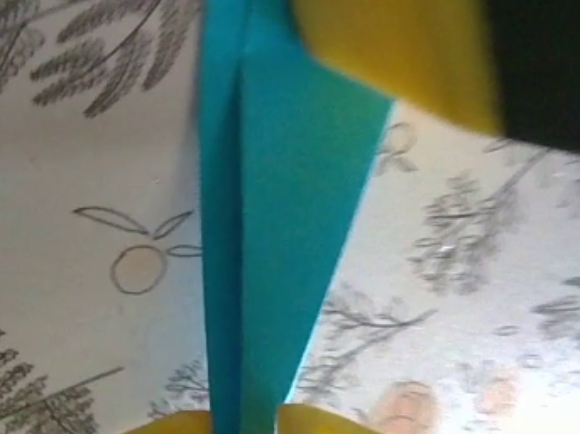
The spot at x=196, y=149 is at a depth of 102 millimetres.
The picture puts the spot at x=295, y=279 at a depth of 116 millimetres.
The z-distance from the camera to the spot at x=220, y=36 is 100 millimetres.
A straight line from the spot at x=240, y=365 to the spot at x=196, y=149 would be 38 millimetres long.
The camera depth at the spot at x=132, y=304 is 102 millimetres.
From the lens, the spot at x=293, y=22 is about 105 millimetres away.
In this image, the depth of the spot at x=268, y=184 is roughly 109 millimetres.
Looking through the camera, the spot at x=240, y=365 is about 113 millimetres away.
